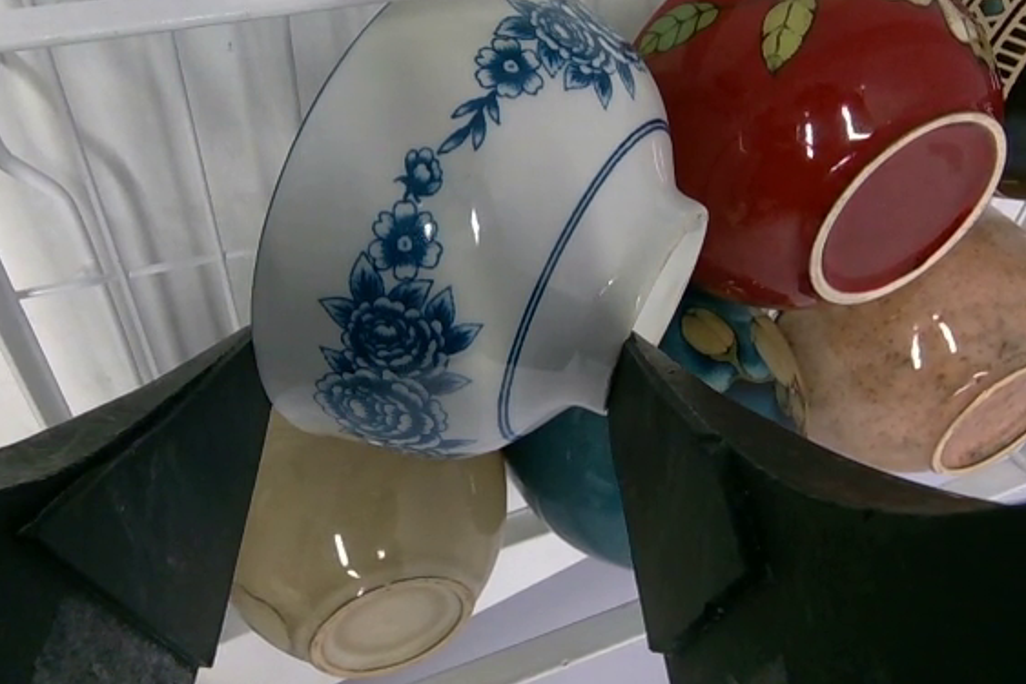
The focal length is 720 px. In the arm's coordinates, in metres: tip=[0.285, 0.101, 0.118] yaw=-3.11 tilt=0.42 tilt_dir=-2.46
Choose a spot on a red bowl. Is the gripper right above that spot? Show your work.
Red bowl: at (831, 92)
Going straight down, the gripper lands at: (436, 343)
Error right in the picture ≈ 0.100 m
Error up in the picture ≈ 0.036 m
Picture right, in the arm's axes = (cos(yaw), sin(yaw)) = (cos(-3.11), sin(-3.11)) = (-1.000, -0.032)
Picture up, in the arm's axes = (-sin(yaw), cos(yaw)) = (0.032, -1.000)
Move = error right × picture right + error up × picture up = 0.100 × (-1.000, -0.032) + 0.036 × (0.032, -1.000) = (-0.099, -0.039) m
Goal = tip + move = (0.285, 0.101) + (-0.099, -0.039) = (0.186, 0.062) m
Length of the move = √((-0.099)² + (-0.039)²) = 0.106 m
Lined up (within 0.02 m)? 0.106 ≥ 0.02, so no
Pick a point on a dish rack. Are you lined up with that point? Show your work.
Dish rack: at (93, 103)
Going straight down, the gripper lands at: (436, 343)
Error right in the picture ≈ -0.069 m
Error up in the picture ≈ 0.018 m
Picture right, in the arm's axes = (cos(yaw), sin(yaw)) = (cos(-3.11), sin(-3.11)) = (-1.000, -0.032)
Picture up, in the arm's axes = (-sin(yaw), cos(yaw)) = (0.032, -1.000)
Move = error right × picture right + error up × picture up = -0.069 × (-1.000, -0.032) + 0.018 × (0.032, -1.000) = (0.070, -0.016) m
Goal = tip + move = (0.285, 0.101) + (0.070, -0.016) = (0.355, 0.085) m
Length of the move = √(0.070² + (-0.016)²) = 0.072 m
Lined up (within 0.02 m)? 0.072 ≥ 0.02, so no
